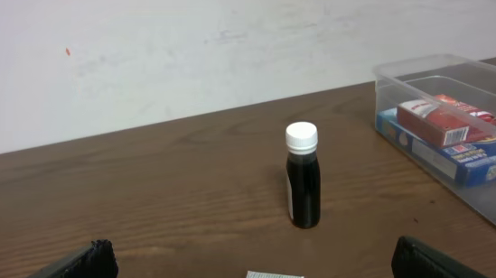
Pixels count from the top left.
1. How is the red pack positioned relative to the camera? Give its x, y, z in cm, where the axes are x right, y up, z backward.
21.9, 3.5, -35.5
